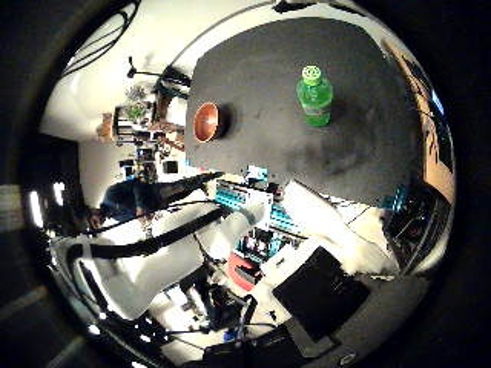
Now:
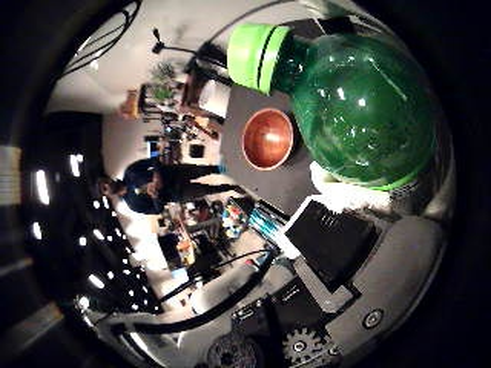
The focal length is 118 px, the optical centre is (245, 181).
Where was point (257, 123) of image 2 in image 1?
[201, 114]
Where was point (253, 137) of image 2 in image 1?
[201, 125]
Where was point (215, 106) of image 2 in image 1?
[179, 118]
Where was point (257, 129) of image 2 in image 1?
[201, 118]
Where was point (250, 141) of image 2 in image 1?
[199, 128]
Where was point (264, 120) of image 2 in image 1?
[205, 112]
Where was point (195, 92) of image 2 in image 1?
[162, 109]
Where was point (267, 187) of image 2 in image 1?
[217, 160]
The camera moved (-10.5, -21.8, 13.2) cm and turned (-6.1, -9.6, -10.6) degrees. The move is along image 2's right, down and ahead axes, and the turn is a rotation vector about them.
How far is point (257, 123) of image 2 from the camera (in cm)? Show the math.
Match in image 1: (201, 114)
Lens distortion: too large to triangulate
Depth by eye ≈ 38.6 cm
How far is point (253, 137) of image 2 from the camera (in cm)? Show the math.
Match in image 1: (201, 125)
Lens distortion: too large to triangulate
Depth by eye ≈ 41.6 cm
